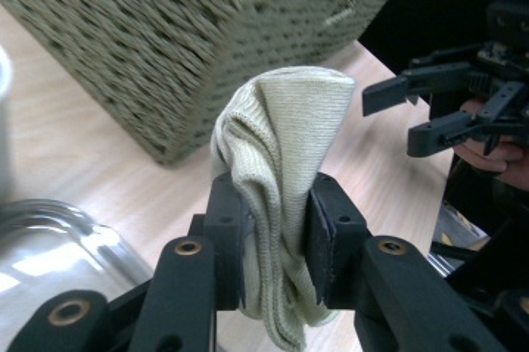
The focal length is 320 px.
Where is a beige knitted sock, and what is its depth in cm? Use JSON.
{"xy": [279, 121], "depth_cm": 8.9}
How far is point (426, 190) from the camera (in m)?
0.335
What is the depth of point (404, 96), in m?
0.264
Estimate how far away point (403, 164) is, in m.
0.341
